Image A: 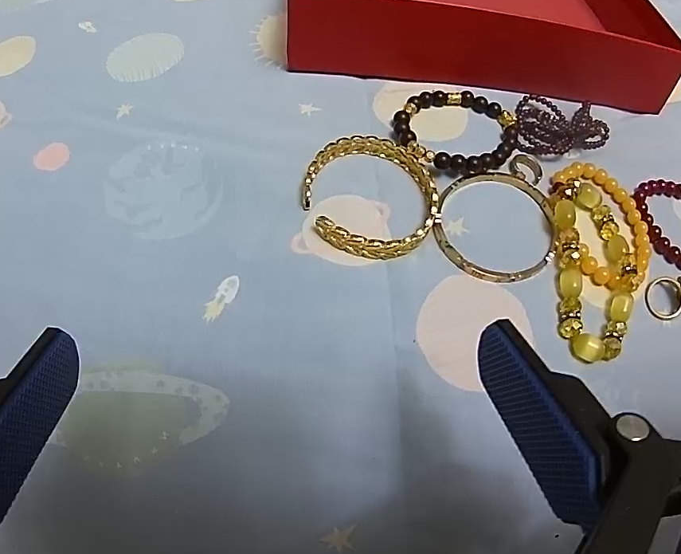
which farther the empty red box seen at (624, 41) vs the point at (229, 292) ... empty red box seen at (624, 41)
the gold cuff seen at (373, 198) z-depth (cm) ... 20.5
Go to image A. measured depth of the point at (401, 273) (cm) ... 18.9
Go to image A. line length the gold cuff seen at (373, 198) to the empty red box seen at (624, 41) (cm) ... 16.9
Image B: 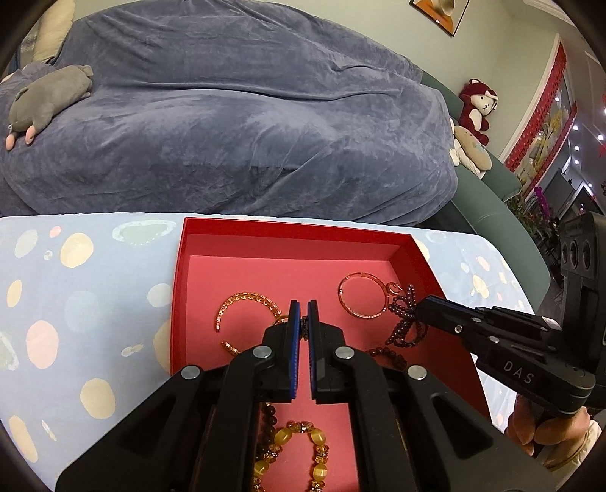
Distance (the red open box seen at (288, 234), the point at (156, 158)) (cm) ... 51.2
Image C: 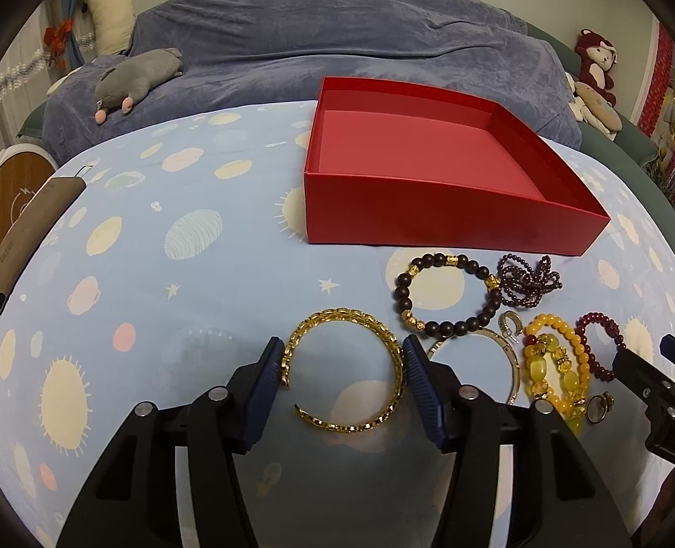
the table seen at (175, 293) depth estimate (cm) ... 14.0
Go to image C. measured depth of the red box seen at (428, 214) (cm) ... 14.2
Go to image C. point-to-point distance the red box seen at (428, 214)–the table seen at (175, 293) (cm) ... 15.4
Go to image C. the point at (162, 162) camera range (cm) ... 23.4
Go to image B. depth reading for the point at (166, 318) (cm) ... 15.8
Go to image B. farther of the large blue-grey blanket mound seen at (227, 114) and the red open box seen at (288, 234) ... large blue-grey blanket mound
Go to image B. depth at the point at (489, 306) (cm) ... 30.1
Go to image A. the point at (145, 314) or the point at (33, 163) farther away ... point at (33, 163)
